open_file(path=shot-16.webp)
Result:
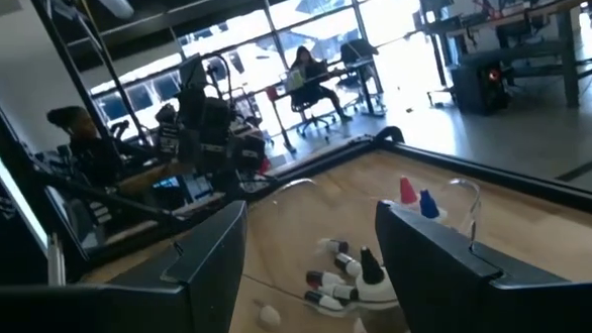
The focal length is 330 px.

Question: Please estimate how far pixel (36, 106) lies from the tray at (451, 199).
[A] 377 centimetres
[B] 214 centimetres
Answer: A

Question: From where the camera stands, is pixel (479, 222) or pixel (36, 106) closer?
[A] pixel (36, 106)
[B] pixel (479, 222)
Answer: B

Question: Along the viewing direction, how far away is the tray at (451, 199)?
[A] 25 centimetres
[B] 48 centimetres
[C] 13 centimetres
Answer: B

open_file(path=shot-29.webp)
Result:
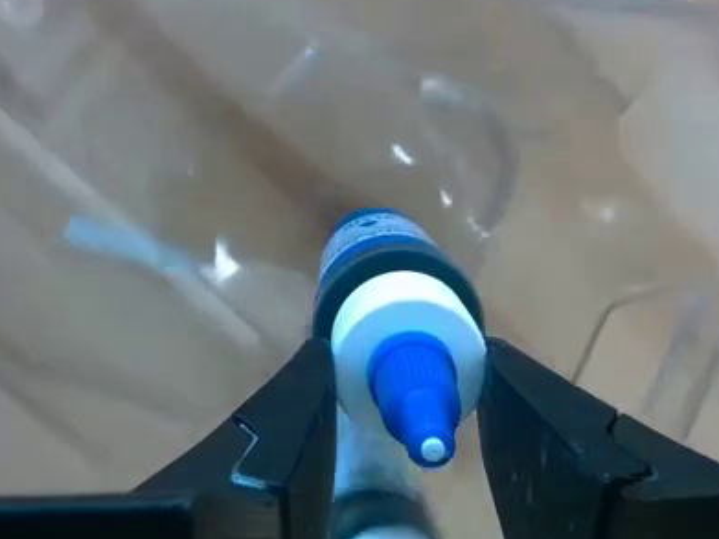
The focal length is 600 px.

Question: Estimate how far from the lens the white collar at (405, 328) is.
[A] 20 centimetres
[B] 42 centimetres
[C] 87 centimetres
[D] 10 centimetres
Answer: D

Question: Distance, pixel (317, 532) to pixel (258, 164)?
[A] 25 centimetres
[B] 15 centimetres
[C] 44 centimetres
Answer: B

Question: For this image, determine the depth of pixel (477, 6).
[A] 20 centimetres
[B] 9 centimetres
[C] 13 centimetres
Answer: A

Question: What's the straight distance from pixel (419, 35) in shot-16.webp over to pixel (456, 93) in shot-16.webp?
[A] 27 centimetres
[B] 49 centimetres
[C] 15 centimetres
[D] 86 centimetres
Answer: D

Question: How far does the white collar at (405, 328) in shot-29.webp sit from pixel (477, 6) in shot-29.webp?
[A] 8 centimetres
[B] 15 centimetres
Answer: B

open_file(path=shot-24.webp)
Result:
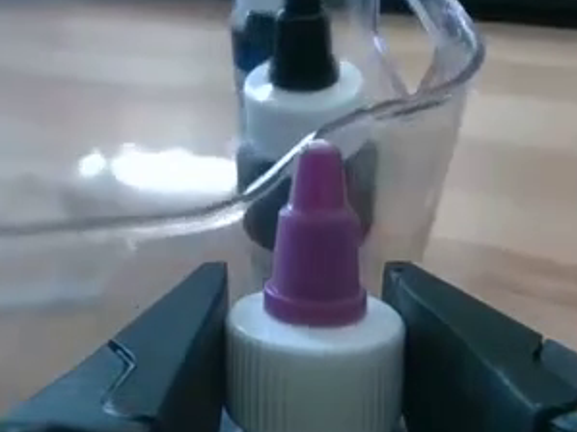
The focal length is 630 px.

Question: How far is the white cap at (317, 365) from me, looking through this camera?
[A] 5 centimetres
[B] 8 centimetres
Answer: B

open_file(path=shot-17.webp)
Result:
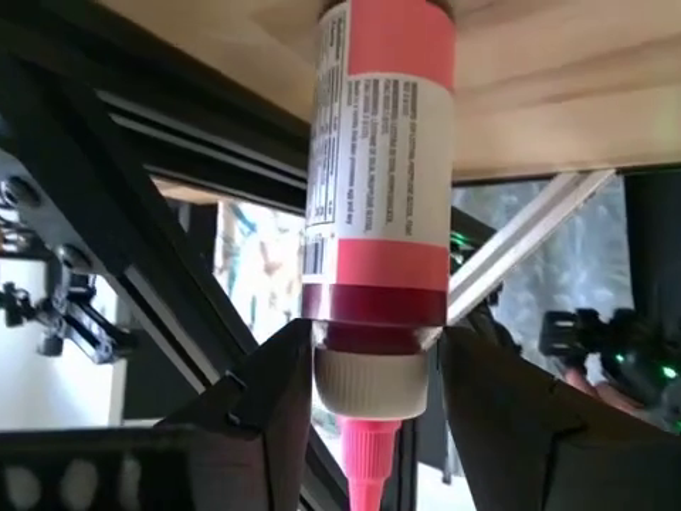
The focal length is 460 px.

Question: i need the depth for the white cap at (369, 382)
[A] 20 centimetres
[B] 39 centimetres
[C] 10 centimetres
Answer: C

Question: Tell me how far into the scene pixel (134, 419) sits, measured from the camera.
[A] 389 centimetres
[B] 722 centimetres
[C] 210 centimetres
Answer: C

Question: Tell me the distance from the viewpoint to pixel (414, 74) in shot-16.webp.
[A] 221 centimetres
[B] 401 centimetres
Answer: B

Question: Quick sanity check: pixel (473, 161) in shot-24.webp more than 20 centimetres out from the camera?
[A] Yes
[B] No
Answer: A

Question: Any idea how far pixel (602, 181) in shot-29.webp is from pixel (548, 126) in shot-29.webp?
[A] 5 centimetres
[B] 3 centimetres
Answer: B

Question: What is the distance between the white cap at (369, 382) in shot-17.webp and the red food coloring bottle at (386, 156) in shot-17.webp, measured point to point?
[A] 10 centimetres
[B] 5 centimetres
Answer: B

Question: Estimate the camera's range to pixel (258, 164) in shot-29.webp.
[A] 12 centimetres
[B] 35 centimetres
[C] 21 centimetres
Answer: C

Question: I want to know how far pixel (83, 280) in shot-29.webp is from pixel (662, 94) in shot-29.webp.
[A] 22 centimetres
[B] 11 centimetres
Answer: A

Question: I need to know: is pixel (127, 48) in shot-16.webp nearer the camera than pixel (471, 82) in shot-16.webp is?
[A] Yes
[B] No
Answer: B

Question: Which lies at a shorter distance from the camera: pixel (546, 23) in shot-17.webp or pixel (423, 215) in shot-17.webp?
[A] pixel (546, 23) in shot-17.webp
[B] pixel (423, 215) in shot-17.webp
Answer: B

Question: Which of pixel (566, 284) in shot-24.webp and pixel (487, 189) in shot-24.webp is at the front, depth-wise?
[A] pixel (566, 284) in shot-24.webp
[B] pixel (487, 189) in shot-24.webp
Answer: A

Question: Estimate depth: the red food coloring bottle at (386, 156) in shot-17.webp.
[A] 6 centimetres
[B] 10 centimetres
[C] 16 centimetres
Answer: B

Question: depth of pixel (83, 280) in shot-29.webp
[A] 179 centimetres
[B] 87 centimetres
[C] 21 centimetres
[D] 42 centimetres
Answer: C

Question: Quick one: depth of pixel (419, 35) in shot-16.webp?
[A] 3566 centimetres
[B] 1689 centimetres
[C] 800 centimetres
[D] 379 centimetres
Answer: D

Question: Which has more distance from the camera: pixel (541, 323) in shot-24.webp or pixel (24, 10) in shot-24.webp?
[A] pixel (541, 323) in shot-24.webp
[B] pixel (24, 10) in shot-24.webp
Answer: B

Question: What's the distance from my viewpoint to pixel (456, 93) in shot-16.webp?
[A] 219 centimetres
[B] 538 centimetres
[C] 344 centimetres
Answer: C

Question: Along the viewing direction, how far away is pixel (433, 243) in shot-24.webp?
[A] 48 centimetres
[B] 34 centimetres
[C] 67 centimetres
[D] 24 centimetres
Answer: D

